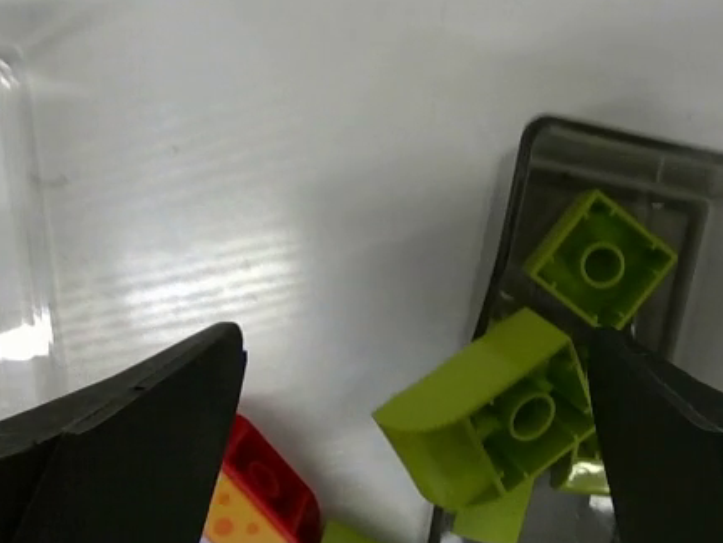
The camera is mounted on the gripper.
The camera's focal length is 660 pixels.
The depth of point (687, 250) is 20.6 cm.
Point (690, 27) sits 19.8 cm from the camera.
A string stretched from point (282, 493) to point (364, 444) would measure 3.0 cm.
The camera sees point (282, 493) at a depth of 21.1 cm.
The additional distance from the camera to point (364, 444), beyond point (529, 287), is 3.1 cm.
